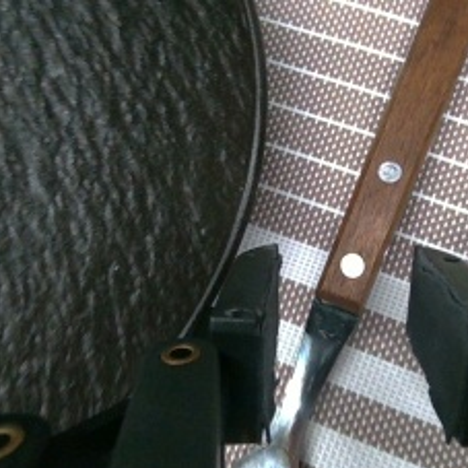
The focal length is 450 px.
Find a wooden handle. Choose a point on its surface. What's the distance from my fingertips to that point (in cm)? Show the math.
Where the fingertips would meet: at (335, 273), depth ≈ 11.2 cm
Wooden handle: at (392, 155), depth ≈ 12.1 cm
Forward = object depth − fingertip depth = 12.1 − 11.2 = 0.9 cm
Right of the fingertips ≈ 1.6 cm
Down from the fingertips ≈ -3.1 cm
Distance = √(forward² + right² + down²) = √(0.9² + 1.6² + (-3.1)²) = 3.6 cm
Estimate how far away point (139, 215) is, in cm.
12.3
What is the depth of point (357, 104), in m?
0.136
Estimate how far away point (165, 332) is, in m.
0.105
